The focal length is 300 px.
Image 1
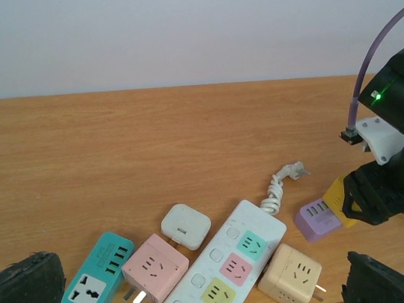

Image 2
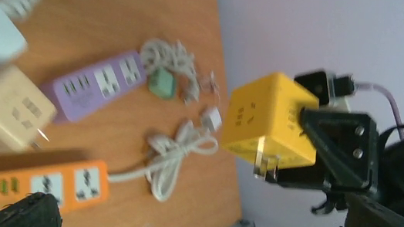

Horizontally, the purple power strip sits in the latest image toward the left.
